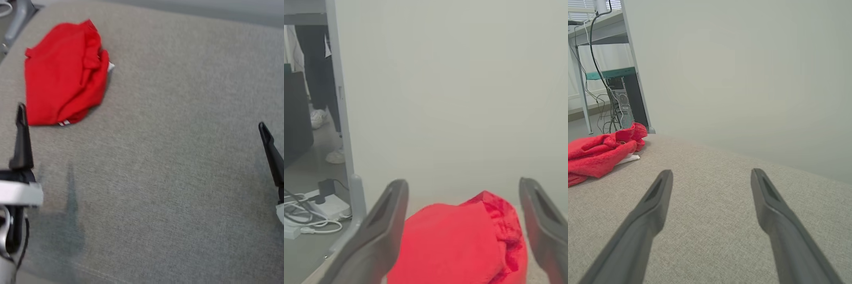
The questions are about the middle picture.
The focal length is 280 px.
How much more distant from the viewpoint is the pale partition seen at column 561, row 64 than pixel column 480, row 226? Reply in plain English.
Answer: Roughly 27.9 cm.
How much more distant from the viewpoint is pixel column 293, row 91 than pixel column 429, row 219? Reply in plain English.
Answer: Roughly 131.4 cm.
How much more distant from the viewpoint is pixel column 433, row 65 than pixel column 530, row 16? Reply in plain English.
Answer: Roughly 10.9 cm.
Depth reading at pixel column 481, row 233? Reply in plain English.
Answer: 28.7 cm from the camera.
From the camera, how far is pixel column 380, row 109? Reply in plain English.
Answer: 77.7 cm from the camera.
